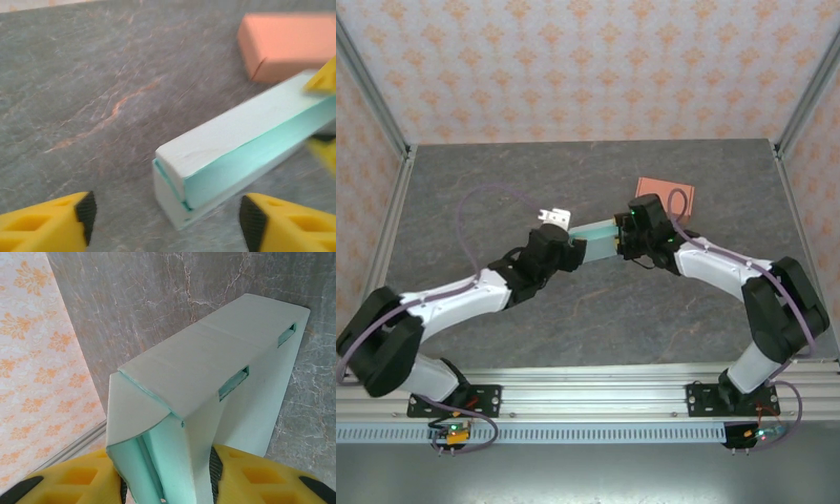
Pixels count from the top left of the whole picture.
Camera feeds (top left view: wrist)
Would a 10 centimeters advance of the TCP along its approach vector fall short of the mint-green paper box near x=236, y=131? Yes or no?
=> No
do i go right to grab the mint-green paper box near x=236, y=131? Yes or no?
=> Yes
